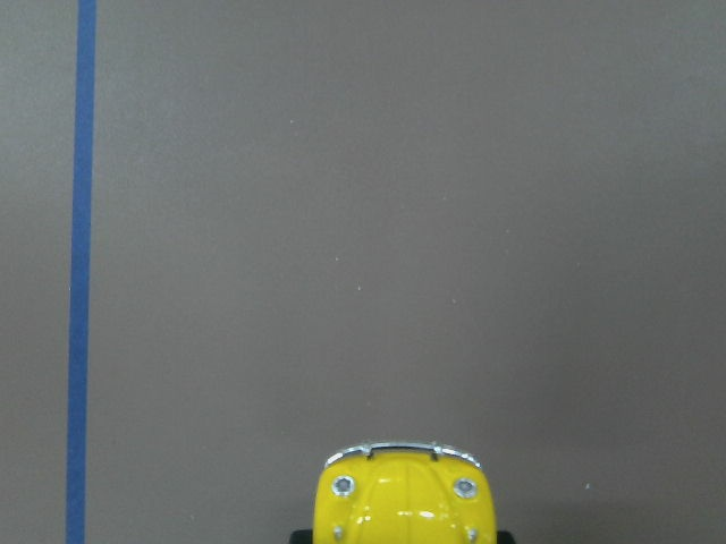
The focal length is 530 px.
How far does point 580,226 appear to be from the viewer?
0.24 meters

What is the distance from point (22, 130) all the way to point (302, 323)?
0.578ft

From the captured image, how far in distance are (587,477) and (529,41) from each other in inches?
7.92

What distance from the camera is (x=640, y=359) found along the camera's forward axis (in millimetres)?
235

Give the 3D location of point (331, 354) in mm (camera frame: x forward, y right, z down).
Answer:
(249, -15, 38)

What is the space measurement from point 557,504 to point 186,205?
0.730ft

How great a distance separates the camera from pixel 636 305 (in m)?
0.24

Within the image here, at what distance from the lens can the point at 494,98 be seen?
0.805 feet

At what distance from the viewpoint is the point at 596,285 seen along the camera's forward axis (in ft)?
0.78

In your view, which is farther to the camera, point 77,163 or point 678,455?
point 77,163

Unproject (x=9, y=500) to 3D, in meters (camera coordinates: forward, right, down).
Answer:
(0.261, -0.177, 0.113)

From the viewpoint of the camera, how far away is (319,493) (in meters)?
0.14

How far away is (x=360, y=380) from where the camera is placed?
0.25m

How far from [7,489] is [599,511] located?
0.28m

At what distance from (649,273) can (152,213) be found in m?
0.23

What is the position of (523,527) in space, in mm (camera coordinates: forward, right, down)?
(237, 72, 114)

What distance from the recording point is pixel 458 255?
0.801 ft

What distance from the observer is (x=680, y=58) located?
0.780 ft

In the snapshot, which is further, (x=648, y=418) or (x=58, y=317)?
(x=58, y=317)

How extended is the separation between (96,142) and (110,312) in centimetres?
8.6

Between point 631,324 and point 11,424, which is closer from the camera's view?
point 631,324
